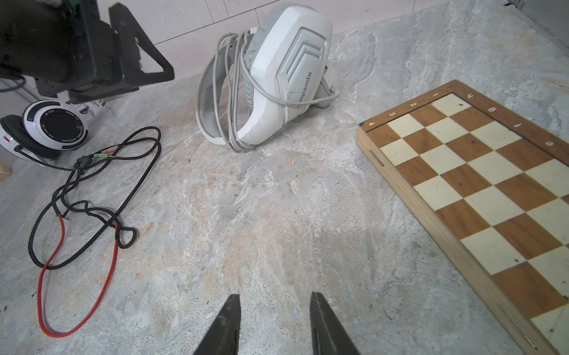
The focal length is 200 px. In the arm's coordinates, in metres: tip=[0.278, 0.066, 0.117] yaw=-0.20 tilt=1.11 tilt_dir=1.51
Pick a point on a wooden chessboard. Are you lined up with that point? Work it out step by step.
Wooden chessboard: at (477, 184)
Spot straight below the gripper: (306, 323)
Gap right in the image ≈ 0.160 m
Gap up in the image ≈ 0.087 m
Image right, in the arm's axes = (cos(yaw), sin(yaw)) = (cos(-0.20), sin(-0.20)) = (0.980, -0.199)
Image up, in the arm's axes = (-sin(yaw), cos(yaw)) = (0.199, 0.980)
Move = gap right × image right + gap up × image up = 0.160 × (0.980, -0.199) + 0.087 × (0.199, 0.980) = (0.174, 0.053) m
Target = tip + move = (0.278, 0.066) + (0.174, 0.053) = (0.452, 0.119) m
Distance to move = √(0.174² + 0.053²) = 0.182 m
Lined up (within 0.02 m)? 0.182 ≥ 0.02, so no
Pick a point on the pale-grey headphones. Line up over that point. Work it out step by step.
Pale-grey headphones: at (286, 83)
Spot straight below the gripper: (306, 323)
Gap right in the image ≈ 0.015 m (measured in the arm's xy plane; from this camera angle, the point appears left of the landing spot)
Gap up in the image ≈ 0.195 m
Image right, in the arm's axes = (cos(yaw), sin(yaw)) = (cos(-0.20), sin(-0.20)) = (0.980, -0.199)
Image up, in the arm's axes = (-sin(yaw), cos(yaw)) = (0.199, 0.980)
Move = gap right × image right + gap up × image up = 0.015 × (0.980, -0.199) + 0.195 × (0.199, 0.980) = (0.054, 0.188) m
Target = tip + move = (0.278, 0.066) + (0.054, 0.188) = (0.332, 0.254) m
Distance to move = √(0.054² + 0.188²) = 0.196 m
Lined up already (within 0.02 m)? 0.196 ≥ 0.02, so no
